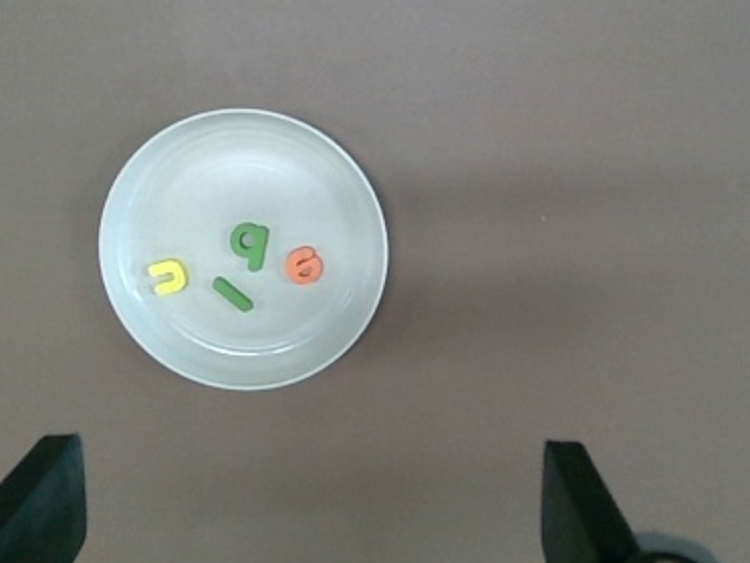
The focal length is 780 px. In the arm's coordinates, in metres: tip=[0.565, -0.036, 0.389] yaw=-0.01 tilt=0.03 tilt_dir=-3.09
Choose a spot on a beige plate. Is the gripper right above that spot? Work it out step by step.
Beige plate: pixel (269, 348)
Where the gripper would land: (366, 196)
Gap right in the image: about -0.073 m
Gap up in the image: about -0.112 m
Image right, in the arm's axes = (cos(yaw), sin(yaw)) = (cos(-0.01), sin(-0.01)) = (1.000, -0.010)
Image up, in the arm's axes = (-sin(yaw), cos(yaw)) = (0.010, 1.000)
Move = gap right * image right + gap up * image up = -0.073 * (1.000, -0.010) + (-0.112) * (0.010, 1.000) = (-0.074, -0.111) m
Goal = tip + move = (0.565, -0.036) + (-0.074, -0.111) = (0.491, -0.147) m
Distance to move = sqrt((-0.074)^2 + (-0.111)^2) = 0.133 m
Lined up (within 0.02 m)? 0.133 >= 0.02, so no
